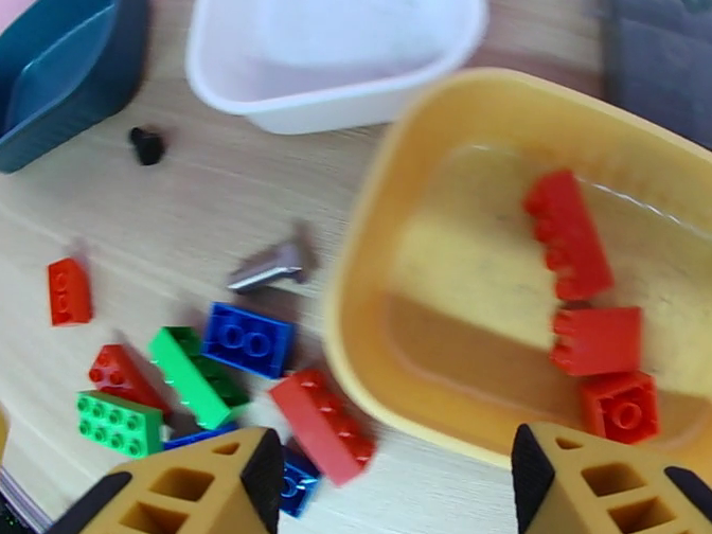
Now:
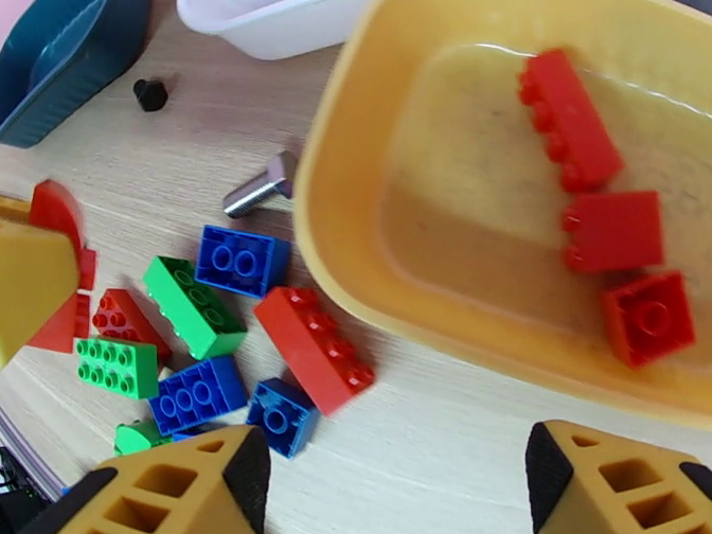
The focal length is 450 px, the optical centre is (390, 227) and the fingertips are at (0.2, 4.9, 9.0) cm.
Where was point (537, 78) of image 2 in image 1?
[545, 195]
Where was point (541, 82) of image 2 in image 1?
[549, 199]
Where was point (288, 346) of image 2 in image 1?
[301, 425]
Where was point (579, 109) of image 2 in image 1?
[581, 232]
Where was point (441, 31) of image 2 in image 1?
[457, 134]
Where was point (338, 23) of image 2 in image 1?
[355, 113]
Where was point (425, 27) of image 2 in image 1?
[443, 132]
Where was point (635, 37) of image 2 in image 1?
[637, 161]
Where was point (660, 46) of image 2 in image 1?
[659, 170]
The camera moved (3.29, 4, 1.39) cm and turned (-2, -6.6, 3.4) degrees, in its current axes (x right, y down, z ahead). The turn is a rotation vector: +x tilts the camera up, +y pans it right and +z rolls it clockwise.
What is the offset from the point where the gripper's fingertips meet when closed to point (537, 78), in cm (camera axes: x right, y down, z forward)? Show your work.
Match in image 1: (545, 195)
Lens distortion: too large to triangulate
Depth by eye ≈ 18.4 cm
Right of the camera ≈ 6.6 cm
Down from the camera ≈ -6.6 cm
From the fingertips = (right, down, depth) - fingertips = (6.6, -6.6, 18.4) - (0.2, 4.9, 9.0) = (6.4, -11.5, 9.4) cm
Between the fingers? no
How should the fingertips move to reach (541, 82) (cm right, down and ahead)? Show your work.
Match in image 1: (549, 199)
Lens distortion: too large to triangulate
Depth by eye ≈ 18.3 cm
Right of the camera ≈ 6.7 cm
Down from the camera ≈ -6.5 cm
From the fingertips = (right, down, depth) - fingertips = (6.7, -6.5, 18.3) - (0.2, 4.9, 9.0) = (6.5, -11.4, 9.3) cm
Between the fingers? no
